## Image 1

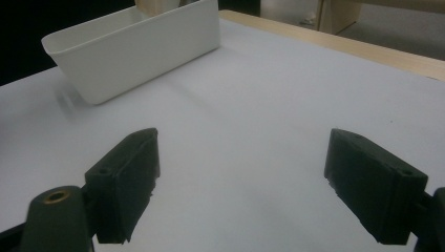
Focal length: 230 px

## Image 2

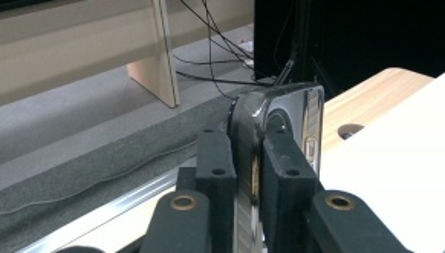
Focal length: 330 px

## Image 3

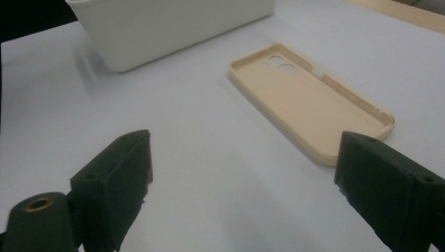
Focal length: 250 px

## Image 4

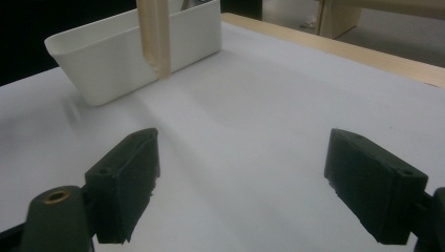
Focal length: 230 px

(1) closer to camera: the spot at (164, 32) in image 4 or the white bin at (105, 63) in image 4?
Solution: The spot at (164, 32) in image 4
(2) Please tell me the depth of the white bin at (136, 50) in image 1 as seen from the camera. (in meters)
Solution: 0.346 metres
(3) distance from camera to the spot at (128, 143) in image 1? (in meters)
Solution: 0.081 metres
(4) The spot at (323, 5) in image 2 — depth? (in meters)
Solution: 1.400 metres
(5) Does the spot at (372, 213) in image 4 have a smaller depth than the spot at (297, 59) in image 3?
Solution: Yes
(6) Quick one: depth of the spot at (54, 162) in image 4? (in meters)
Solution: 0.283 metres
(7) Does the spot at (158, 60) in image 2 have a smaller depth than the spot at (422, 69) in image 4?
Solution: No
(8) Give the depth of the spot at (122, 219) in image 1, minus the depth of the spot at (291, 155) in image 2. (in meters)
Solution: -0.021 metres
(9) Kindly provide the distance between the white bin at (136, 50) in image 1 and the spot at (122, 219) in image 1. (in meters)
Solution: 0.331 metres
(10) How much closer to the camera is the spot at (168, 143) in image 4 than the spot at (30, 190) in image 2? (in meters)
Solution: 1.118 metres
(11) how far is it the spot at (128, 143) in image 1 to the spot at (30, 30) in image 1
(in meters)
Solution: 0.633 metres
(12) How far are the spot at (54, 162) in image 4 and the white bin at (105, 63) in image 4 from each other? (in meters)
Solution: 0.148 metres
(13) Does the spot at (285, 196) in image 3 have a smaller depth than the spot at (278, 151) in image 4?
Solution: Yes
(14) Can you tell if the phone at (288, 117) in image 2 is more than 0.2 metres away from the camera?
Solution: No
